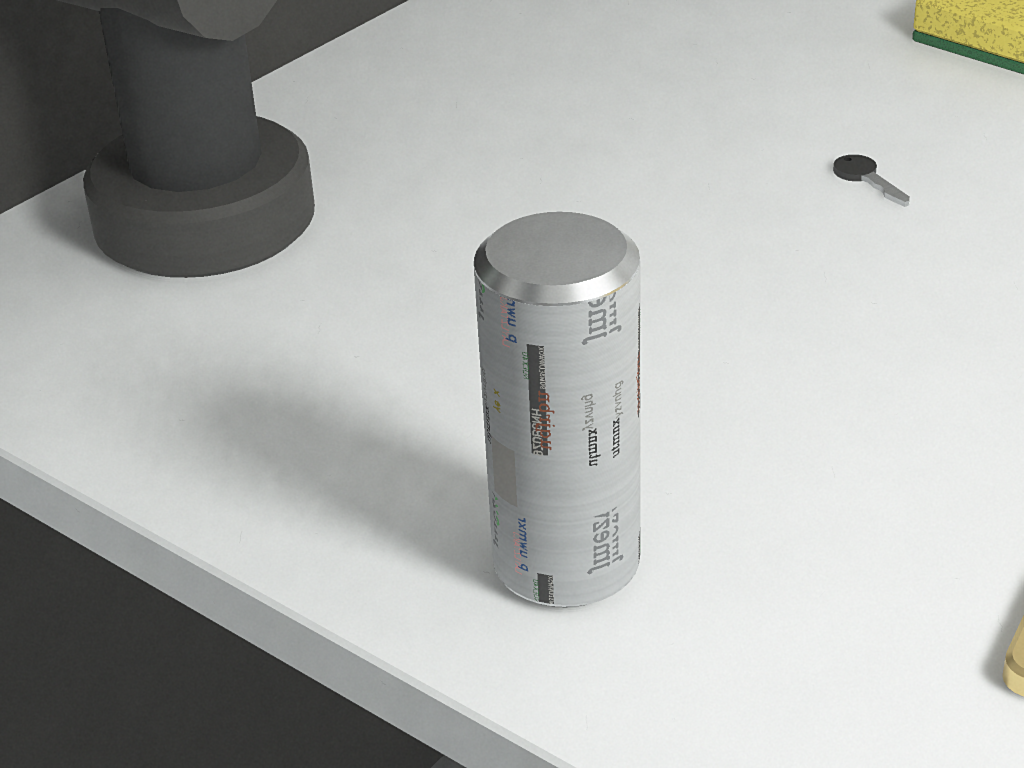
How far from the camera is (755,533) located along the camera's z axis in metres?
0.641

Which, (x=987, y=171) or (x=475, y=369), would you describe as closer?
(x=475, y=369)

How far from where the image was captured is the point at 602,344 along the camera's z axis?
54.8 centimetres

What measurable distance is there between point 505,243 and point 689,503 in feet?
0.495

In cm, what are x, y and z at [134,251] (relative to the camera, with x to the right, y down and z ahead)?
(-17.3, -6.1, 79.8)

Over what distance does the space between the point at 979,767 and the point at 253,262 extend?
0.410 metres

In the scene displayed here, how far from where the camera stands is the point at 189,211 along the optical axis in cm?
78.4

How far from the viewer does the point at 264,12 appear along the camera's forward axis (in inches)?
30.20

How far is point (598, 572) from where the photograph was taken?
0.602 m

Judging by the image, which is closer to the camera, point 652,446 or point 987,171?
point 652,446

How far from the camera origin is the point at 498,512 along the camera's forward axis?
1.969 ft

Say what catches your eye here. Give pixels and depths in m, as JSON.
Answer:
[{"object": "can", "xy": [561, 405], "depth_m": 0.557}]

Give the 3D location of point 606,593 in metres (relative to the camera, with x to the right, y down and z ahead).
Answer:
(0.033, 0.073, 0.609)

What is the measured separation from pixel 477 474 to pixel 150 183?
0.234m

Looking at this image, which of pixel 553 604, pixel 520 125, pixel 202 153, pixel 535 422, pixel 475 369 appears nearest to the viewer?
pixel 535 422

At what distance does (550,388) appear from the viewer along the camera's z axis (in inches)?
21.79

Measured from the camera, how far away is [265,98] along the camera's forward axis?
0.952 metres
